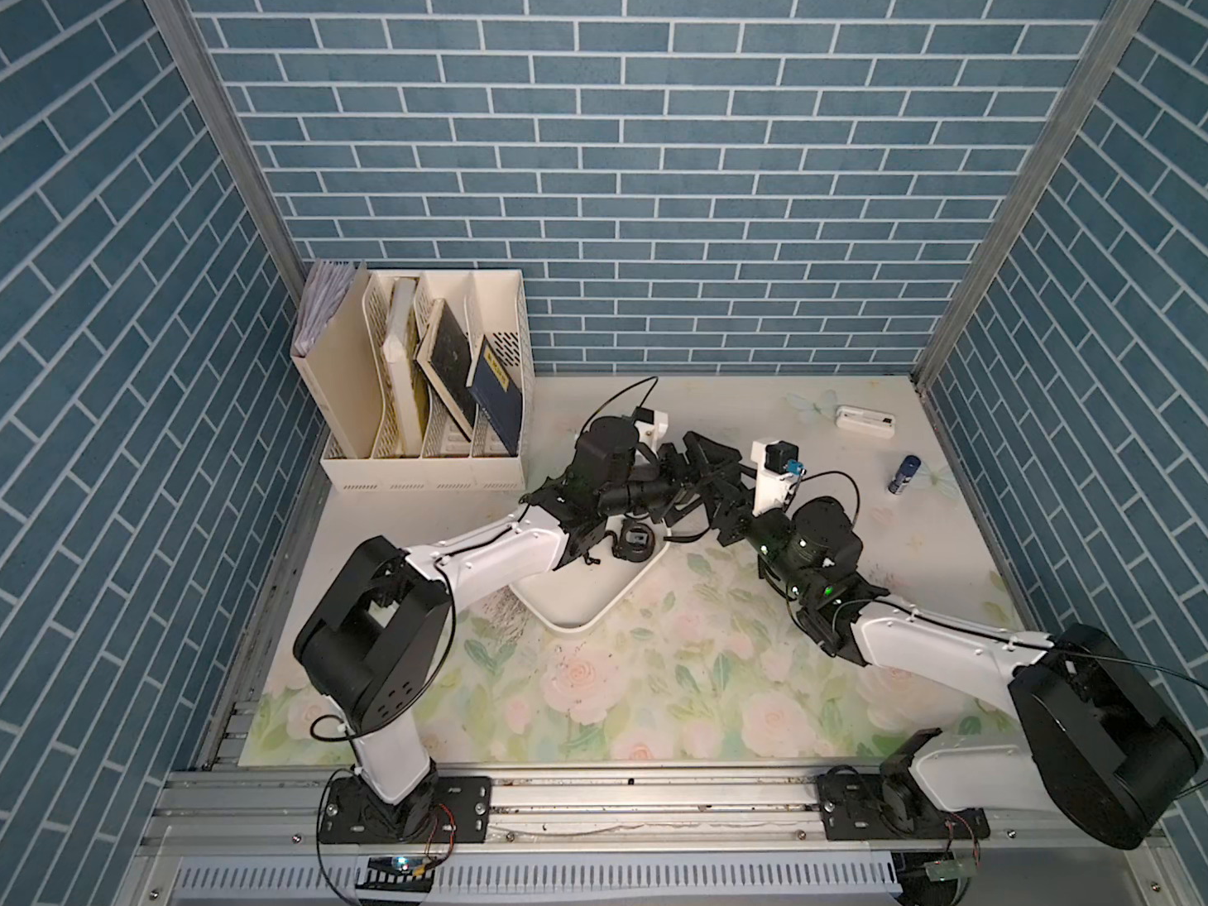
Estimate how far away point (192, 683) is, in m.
0.821
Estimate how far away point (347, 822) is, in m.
0.739
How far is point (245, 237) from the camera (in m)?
0.946
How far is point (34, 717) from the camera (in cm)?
59.1
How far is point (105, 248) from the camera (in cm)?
67.8
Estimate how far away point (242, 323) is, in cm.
93.4
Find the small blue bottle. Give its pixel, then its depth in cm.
(911, 464), 99.2 cm
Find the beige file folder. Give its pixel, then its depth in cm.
(333, 347), 87.8 cm
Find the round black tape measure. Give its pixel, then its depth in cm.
(634, 541), 95.8 cm
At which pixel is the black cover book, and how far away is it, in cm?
(443, 357), 101.3 cm
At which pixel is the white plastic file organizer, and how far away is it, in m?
(454, 361), 1.044 m
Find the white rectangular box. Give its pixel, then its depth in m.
(882, 424), 1.139 m
